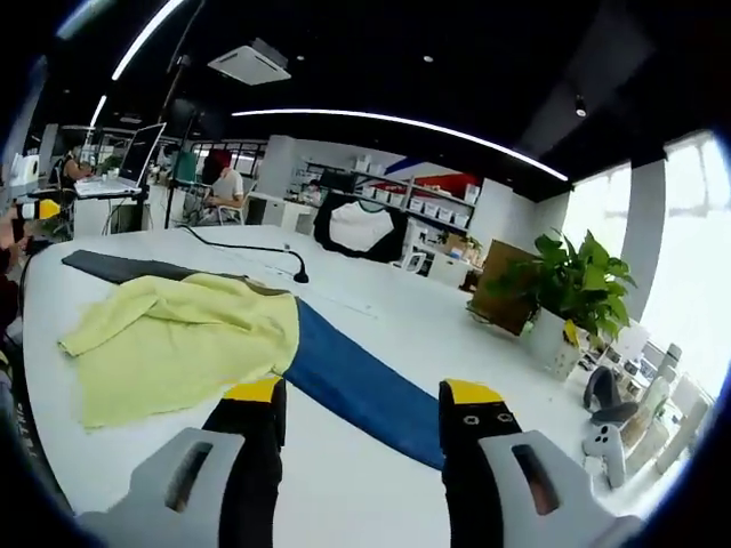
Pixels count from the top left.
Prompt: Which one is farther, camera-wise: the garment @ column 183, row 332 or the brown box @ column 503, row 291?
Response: The brown box.

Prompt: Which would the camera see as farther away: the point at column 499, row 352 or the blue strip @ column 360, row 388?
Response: The point at column 499, row 352.

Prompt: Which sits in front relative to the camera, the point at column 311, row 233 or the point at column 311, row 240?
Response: The point at column 311, row 240.

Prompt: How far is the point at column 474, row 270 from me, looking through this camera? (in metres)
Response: 2.696 metres.

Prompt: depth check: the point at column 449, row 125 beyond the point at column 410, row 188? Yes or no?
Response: No.

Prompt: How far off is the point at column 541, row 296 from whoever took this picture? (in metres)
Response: 0.485 metres.

